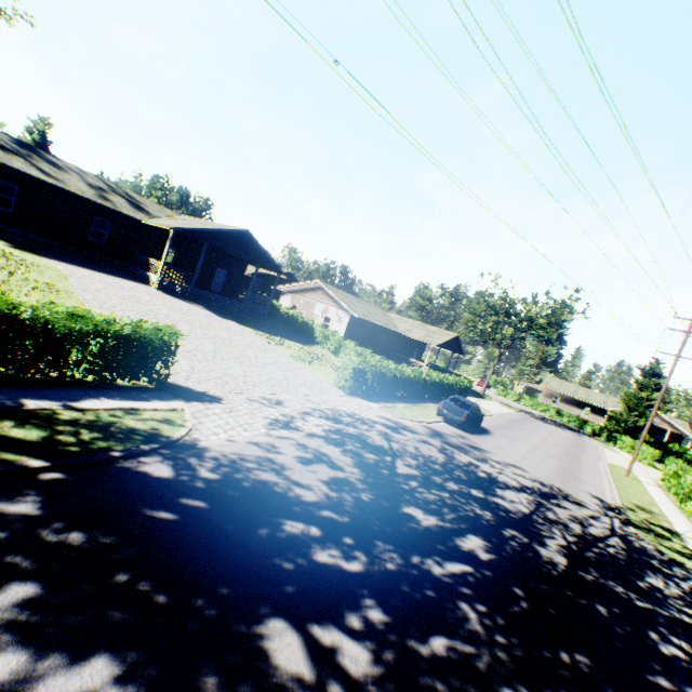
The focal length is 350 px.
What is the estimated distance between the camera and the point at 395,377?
73.3 feet

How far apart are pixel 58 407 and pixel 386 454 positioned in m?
9.00

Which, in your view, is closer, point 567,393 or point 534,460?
point 534,460

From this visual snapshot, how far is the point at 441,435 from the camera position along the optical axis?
683 inches

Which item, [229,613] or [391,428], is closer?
[229,613]

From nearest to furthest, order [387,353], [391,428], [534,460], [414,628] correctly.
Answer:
1. [414,628]
2. [391,428]
3. [534,460]
4. [387,353]

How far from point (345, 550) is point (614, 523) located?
12663mm

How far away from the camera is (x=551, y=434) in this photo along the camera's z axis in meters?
34.2

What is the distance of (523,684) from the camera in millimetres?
4711

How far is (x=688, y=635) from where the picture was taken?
727 cm

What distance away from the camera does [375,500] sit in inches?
329

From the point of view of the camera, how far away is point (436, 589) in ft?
19.6

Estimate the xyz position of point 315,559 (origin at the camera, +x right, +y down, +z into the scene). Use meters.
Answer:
(-0.50, 3.49, 5.66)

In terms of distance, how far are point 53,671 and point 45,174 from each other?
27.7 meters

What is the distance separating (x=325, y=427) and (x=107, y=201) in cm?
2361

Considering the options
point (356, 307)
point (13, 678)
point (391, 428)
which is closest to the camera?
point (13, 678)

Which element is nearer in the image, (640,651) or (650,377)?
(640,651)

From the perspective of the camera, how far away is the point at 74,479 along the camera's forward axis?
558 cm

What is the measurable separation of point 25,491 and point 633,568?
14127 millimetres

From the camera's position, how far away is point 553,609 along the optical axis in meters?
6.57

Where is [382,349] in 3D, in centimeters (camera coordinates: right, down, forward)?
(429, 45, 4097)

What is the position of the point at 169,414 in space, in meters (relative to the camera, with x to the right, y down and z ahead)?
(-4.48, 1.74, 8.77)

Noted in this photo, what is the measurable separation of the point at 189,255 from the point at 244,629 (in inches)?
1209
